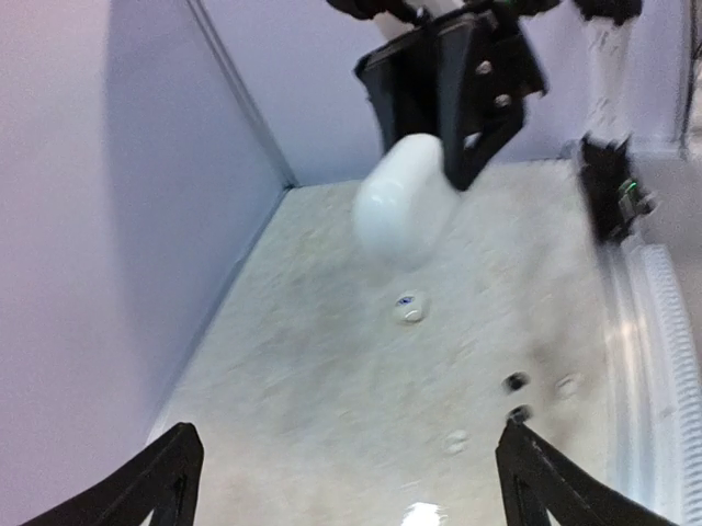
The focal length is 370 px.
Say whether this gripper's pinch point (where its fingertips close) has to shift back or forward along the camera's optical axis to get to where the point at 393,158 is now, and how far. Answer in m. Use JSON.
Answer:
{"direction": "forward", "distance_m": 0.037}

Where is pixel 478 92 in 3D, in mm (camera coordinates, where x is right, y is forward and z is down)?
(54, 137, -68)

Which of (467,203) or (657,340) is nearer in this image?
(657,340)

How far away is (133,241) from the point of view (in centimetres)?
60.7

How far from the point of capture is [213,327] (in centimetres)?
71.0

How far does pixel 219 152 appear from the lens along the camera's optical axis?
0.813m

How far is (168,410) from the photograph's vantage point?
594 millimetres

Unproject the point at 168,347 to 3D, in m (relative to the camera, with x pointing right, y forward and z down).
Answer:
(-0.355, 0.667, 0.179)

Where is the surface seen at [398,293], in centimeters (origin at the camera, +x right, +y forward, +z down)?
(8.4, 61.0, 5.9)

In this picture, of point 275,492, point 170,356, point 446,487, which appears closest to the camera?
point 446,487

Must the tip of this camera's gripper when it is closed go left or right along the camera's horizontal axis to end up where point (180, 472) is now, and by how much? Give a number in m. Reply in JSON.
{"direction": "left", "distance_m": 0.044}

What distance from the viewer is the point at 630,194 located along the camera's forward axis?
55.4 cm

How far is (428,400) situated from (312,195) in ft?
1.992

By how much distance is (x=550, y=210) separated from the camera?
2.003ft

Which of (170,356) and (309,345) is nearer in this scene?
(309,345)

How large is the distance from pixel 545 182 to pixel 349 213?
42.3cm

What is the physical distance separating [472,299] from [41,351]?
67.8 cm

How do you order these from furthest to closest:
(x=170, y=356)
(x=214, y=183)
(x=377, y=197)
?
(x=214, y=183) > (x=170, y=356) > (x=377, y=197)

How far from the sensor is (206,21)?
725mm

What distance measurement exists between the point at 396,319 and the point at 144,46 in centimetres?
71.6

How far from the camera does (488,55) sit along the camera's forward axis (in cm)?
13.9

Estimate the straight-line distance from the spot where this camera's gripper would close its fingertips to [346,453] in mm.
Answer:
411

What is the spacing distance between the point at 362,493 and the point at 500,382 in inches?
8.90

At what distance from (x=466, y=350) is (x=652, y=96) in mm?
672

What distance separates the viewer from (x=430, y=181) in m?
0.128

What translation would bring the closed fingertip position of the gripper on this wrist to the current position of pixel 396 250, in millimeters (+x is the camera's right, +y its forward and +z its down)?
(16, 35, -55)

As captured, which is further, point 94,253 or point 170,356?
point 170,356
